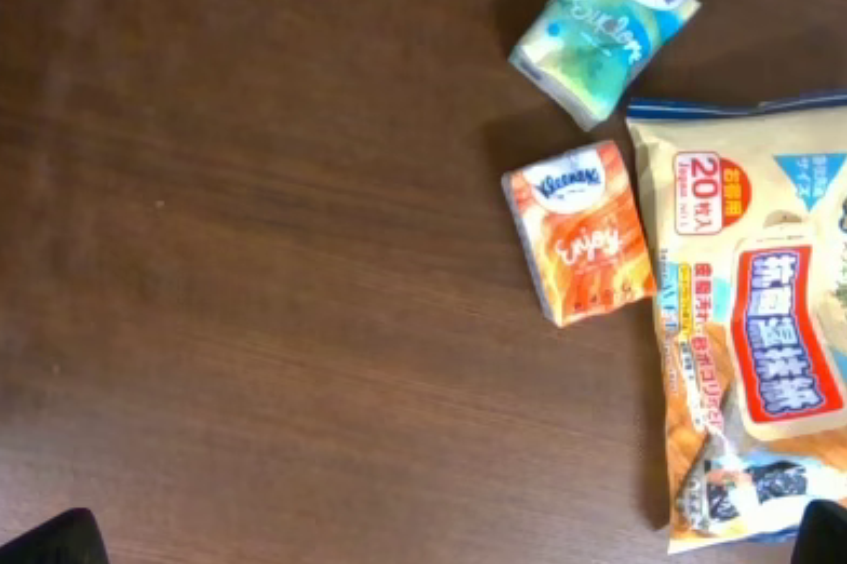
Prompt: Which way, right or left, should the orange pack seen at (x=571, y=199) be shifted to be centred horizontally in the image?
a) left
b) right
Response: a)

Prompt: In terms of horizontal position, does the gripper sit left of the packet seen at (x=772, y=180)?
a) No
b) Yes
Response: b)

